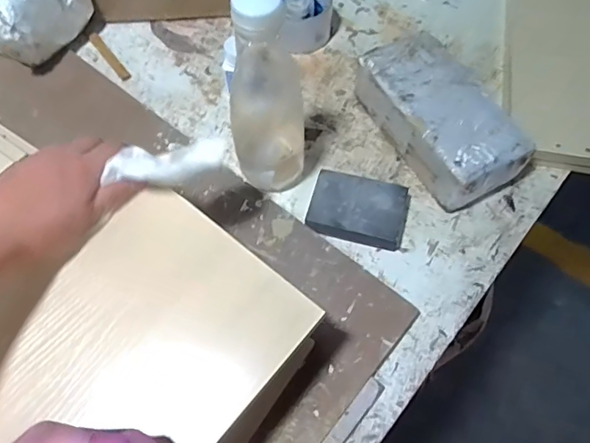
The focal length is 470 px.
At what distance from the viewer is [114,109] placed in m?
0.571

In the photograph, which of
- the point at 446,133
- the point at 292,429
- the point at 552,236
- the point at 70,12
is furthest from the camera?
the point at 552,236

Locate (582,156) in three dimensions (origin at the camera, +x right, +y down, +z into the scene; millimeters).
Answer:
(322, -73, 531)

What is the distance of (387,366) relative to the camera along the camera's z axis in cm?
45.0

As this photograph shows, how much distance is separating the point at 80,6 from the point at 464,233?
544 mm

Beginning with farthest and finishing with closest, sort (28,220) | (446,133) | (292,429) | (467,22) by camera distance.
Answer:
(467,22), (446,133), (292,429), (28,220)

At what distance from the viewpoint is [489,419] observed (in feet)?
4.120

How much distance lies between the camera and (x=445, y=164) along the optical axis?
1.593 ft

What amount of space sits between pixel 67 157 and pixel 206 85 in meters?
0.285

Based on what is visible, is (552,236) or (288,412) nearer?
(288,412)

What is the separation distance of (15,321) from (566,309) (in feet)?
4.492

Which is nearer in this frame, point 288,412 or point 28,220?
point 28,220

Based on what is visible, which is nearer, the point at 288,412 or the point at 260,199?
the point at 288,412

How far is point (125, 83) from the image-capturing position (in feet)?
2.027

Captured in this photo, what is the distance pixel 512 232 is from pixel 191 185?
35.4 cm

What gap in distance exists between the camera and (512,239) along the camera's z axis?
0.510 metres

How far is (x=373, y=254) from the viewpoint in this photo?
0.503m

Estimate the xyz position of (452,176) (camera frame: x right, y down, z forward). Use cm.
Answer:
(16.1, -4.6, 48.4)

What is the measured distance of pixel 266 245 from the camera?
1.619 feet

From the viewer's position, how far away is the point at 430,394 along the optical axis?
4.113ft

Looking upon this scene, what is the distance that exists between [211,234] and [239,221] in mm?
124

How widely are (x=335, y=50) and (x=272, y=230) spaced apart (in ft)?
0.977

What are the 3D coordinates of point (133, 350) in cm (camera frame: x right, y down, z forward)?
(-11.6, 9.3, 34.1)
